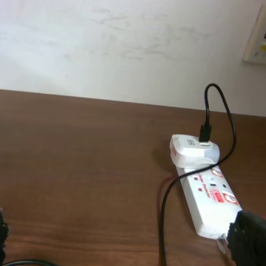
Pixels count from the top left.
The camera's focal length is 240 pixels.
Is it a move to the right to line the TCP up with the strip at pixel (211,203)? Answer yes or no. yes
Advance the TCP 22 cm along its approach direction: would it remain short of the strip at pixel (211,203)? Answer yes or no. no
